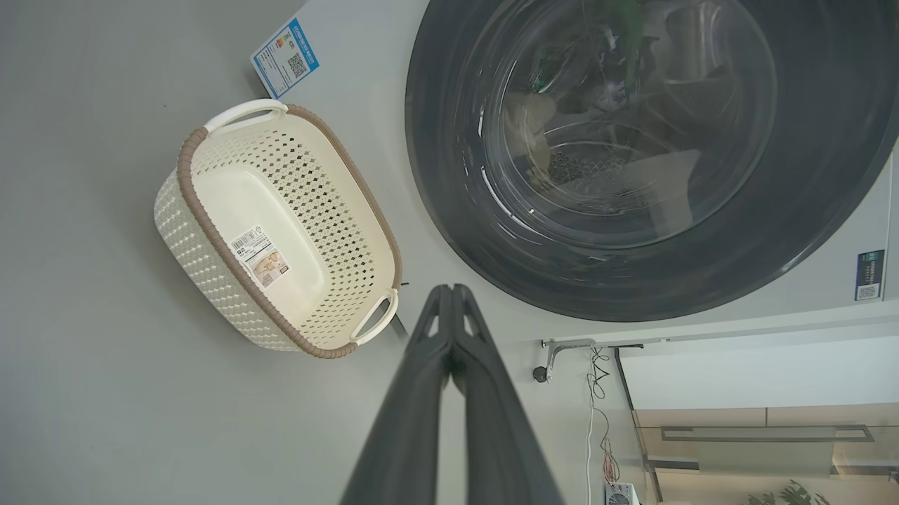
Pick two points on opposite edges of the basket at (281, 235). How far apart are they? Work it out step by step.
Actual span ≈ 24.0 cm
Endpoints: (201, 289), (363, 181)
Apparent span = √((363 − 201)² + (289 − 181)²) = 195 px
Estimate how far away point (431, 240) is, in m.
0.55
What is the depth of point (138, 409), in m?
0.33
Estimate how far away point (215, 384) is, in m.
0.40
